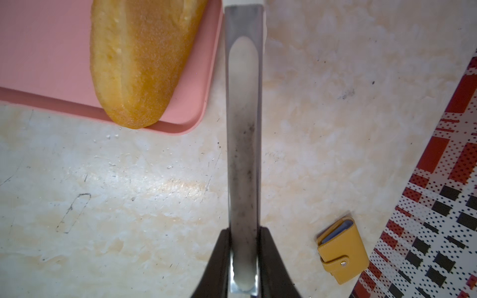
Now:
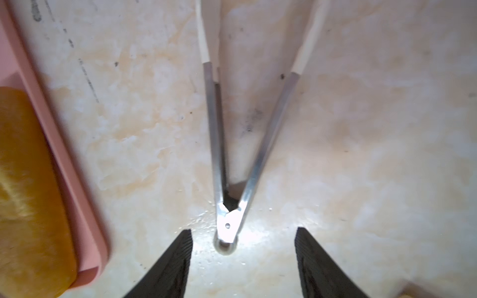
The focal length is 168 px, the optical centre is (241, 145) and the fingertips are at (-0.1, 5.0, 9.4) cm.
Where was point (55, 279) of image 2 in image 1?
[158, 109]
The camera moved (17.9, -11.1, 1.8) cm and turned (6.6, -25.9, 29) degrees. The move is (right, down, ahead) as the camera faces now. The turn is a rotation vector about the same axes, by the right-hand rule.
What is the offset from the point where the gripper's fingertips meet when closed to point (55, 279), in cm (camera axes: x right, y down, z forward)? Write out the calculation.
Match in image 1: (158, 109)
Lens distortion: small
Corrected for the turn = (158, 109) rotated by (-6.6, 25.9, -29) degrees = (236, 153)
Parallax in x = 236 - 55 = 181 px
Pixels from centre = 236 - 241 = -5 px
Depth = (focal length · move right - pixels from centre · move ahead) / parallax = (168 · 17.9 - (-5) · 1.8) / 181 = (3007.2 - (-9)) / 181 = 3016.2 / 181 = 16.7 cm
Right of the camera ≈ -18.6 cm
Down from the camera ≈ 12.5 cm
Offset = (right, down, depth) - fingertips = (-18.6, 12.5, 16.7) - (-0.1, 5.0, 9.4) = (-18.5, 7.5, 7.3) cm
Would the fingertips close on that exact spot? no
